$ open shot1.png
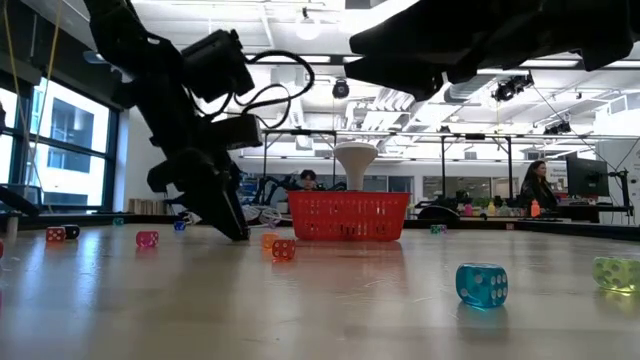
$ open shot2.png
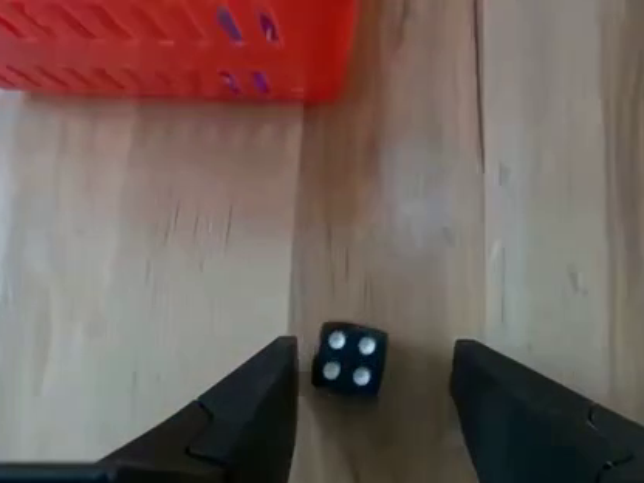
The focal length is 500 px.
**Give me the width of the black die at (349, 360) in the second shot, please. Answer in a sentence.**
A gripper closing on the black die at (349, 360) in the second shot needs an opening of about 0.6 inches.

